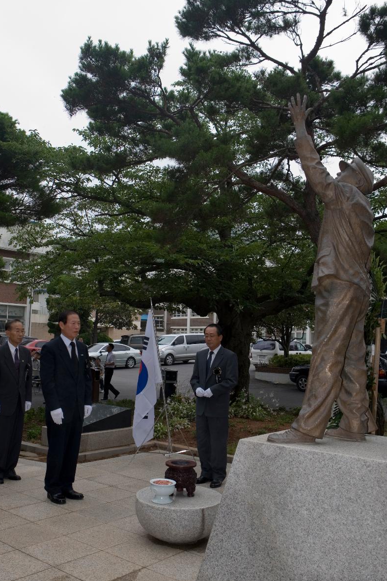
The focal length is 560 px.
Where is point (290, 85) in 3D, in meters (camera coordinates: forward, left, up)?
(10.13, -1.76, 3.71)

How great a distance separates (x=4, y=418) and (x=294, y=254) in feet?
32.0

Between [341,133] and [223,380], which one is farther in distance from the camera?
[341,133]

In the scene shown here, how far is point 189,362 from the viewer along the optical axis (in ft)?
114

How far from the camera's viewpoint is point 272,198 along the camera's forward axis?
1339 cm

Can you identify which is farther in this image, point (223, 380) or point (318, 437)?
point (223, 380)

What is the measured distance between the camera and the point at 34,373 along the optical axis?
18.3 m

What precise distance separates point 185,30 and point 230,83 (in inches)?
72.6

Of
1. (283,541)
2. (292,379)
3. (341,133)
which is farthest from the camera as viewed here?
(292,379)

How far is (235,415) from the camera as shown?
12.6m

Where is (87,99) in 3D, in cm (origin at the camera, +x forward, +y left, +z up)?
(1187, 225, 404)

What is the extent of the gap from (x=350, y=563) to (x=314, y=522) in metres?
0.33

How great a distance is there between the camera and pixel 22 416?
278 inches

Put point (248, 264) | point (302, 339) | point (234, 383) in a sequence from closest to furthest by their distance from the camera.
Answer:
point (234, 383)
point (248, 264)
point (302, 339)

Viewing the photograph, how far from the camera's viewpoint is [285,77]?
10.3m

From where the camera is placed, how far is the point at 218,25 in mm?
11608

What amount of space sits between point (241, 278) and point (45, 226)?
6235mm

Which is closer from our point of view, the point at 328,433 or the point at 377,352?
the point at 328,433

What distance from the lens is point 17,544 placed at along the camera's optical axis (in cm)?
467

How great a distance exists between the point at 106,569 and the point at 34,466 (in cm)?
383

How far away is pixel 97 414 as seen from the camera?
915 centimetres

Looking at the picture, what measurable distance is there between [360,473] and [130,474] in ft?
14.7

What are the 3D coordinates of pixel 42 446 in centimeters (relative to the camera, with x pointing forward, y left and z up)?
(890, 241, -249)
